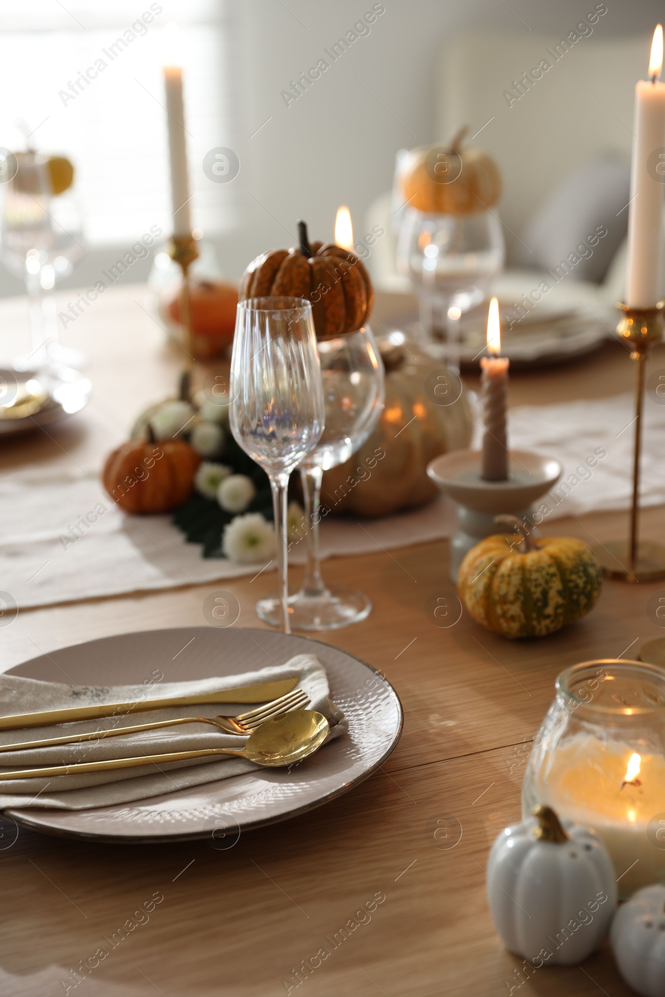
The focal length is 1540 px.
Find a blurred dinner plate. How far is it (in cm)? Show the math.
Location: (526, 337)
Endpoints: (413, 337), (610, 333)
Apparent span = √((610 − 413)² + (337 − 333)²) = 197 px
Physical span ≈ 22.8 cm
Distance from the camera = focal length × physical span ÷ apparent span = 1540 × 22.8 ÷ 197 = 178.2 cm
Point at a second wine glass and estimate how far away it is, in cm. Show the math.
Location: (277, 402)
Endpoints: (274, 297), (286, 632)
Apparent span = √((286 − 274)² + (632 − 297)²) = 335 px
Physical span ≈ 23.9 cm
Distance from the camera = focal length × physical span ÷ apparent span = 1540 × 23.9 ÷ 335 = 109.9 cm
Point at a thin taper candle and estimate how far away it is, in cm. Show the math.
Location: (495, 404)
Endpoints: (495, 298), (495, 480)
Apparent span = 480 − 298 = 182 px
Physical span ≈ 14.5 cm
Distance from the camera = focal length × physical span ÷ apparent span = 1540 × 14.5 ÷ 182 = 122.7 cm
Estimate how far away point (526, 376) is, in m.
1.75
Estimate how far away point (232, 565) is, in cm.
131.6
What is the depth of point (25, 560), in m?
1.33
